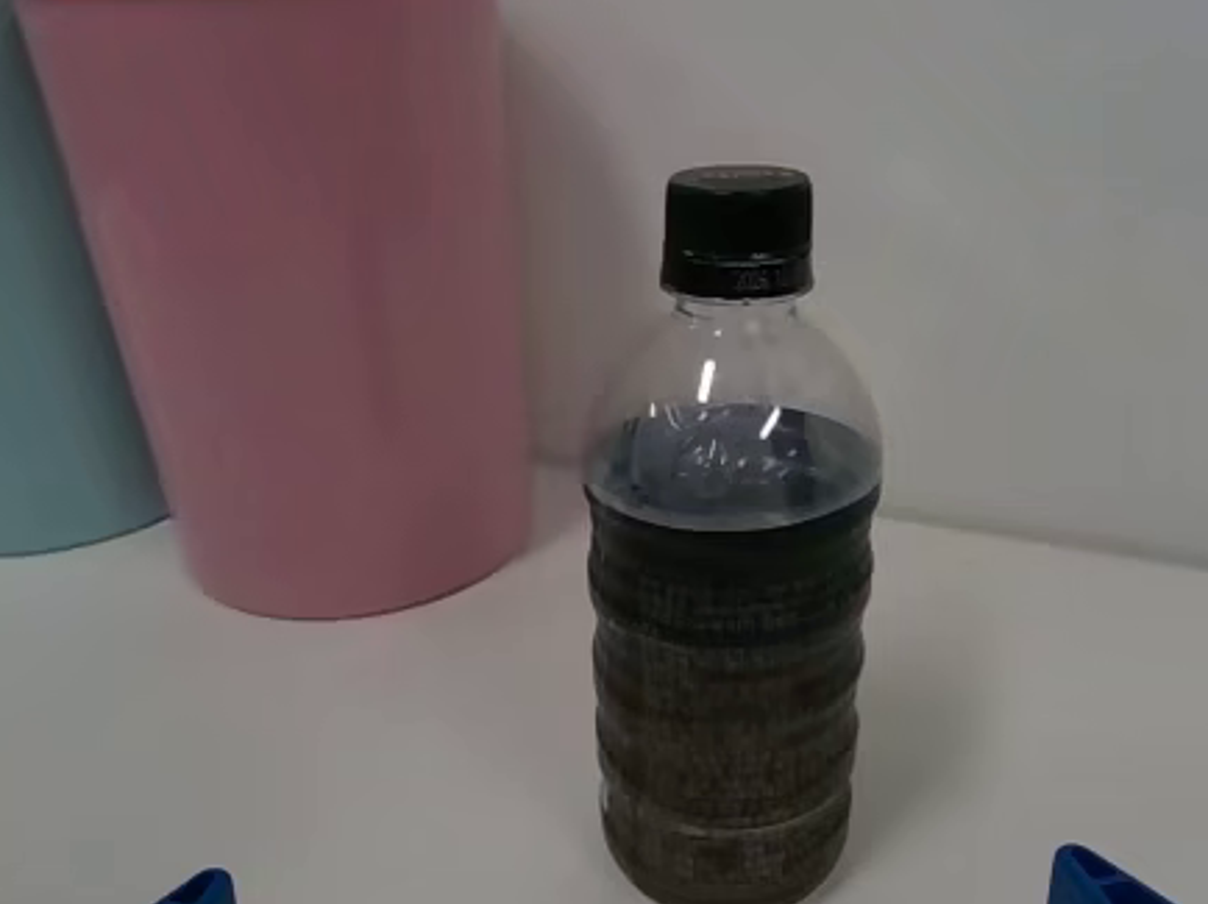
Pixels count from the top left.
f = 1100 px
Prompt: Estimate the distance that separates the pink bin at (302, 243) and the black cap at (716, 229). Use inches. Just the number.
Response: 7.3

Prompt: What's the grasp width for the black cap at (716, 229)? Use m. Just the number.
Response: 0.029

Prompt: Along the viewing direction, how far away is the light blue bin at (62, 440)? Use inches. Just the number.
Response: 17.8

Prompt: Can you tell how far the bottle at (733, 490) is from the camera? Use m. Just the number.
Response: 0.227

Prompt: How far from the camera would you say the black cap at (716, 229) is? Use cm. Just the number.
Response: 21.6

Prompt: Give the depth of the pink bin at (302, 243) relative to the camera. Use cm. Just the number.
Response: 34.9

